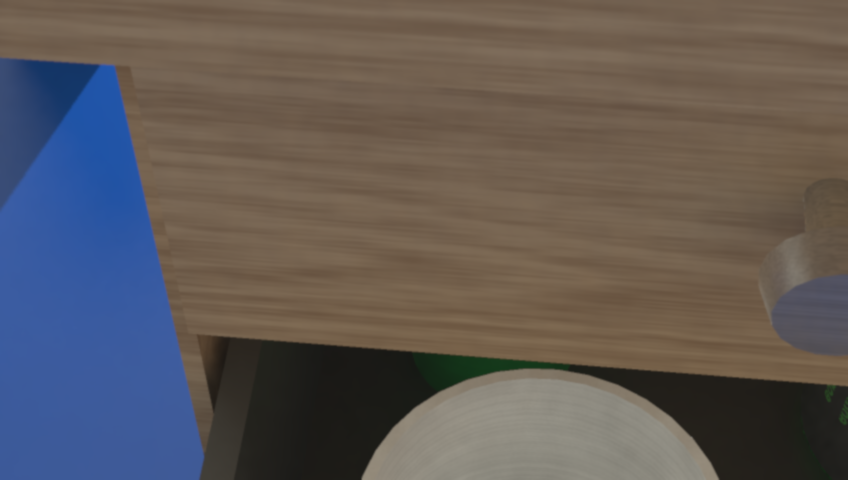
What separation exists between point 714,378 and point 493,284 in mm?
194

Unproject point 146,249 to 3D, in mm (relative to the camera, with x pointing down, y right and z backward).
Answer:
(4, -127, -707)

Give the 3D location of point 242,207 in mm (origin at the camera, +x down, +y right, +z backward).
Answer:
(-6, -36, -307)

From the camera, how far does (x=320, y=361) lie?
494 mm

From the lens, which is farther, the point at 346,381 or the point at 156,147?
the point at 346,381

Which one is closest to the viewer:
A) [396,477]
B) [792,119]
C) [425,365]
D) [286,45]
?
[286,45]

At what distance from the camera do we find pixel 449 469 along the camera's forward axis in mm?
421

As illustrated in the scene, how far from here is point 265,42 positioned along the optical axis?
0.204 metres

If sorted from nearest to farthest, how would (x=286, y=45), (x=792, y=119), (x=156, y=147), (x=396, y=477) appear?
(x=286, y=45) < (x=792, y=119) < (x=156, y=147) < (x=396, y=477)

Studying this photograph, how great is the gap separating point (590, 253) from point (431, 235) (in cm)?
3.2

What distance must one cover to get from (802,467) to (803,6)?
0.306 meters

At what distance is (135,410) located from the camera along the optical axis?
2.139 ft

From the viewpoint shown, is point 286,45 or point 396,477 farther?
point 396,477

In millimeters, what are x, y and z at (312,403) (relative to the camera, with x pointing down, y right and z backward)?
(51, -35, -483)

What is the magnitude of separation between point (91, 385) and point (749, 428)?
303 mm

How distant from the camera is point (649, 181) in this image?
289 mm

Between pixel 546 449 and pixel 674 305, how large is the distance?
0.382ft

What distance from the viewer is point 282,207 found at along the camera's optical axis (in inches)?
12.05

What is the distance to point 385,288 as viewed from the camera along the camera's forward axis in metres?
0.323

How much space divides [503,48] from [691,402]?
30.5 cm

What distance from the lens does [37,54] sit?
21.0 cm

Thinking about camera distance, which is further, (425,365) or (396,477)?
(425,365)

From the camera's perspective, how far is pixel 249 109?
0.285m
